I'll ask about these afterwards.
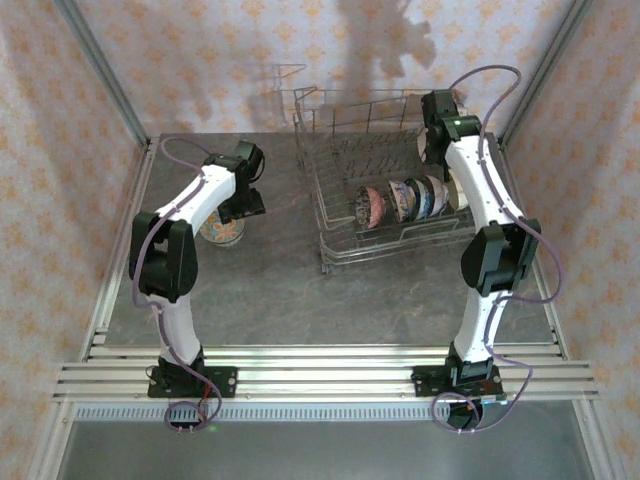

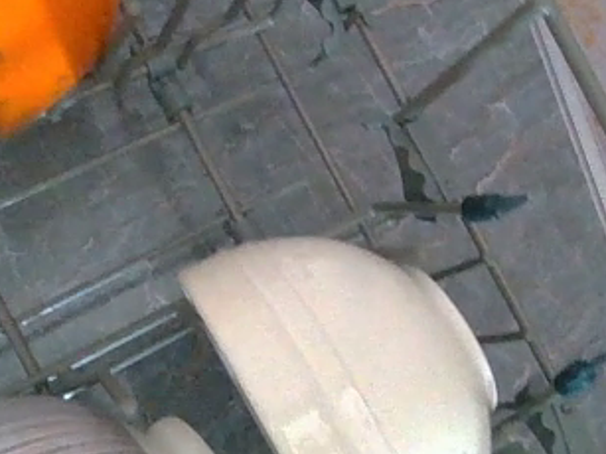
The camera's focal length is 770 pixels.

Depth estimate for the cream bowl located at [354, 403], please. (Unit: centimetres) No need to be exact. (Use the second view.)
Approximately 18 centimetres.
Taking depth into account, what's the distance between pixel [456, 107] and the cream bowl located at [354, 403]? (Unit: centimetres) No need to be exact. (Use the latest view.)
Approximately 23 centimetres.
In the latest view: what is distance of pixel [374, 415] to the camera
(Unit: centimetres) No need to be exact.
Approximately 18 centimetres.
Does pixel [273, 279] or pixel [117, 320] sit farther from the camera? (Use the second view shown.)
Pixel [117, 320].
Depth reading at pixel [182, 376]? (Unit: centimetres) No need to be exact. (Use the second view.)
Approximately 31 centimetres.
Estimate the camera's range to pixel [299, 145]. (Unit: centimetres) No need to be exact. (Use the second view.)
Approximately 35 centimetres.
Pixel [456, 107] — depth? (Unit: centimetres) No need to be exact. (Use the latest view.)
Approximately 38 centimetres.
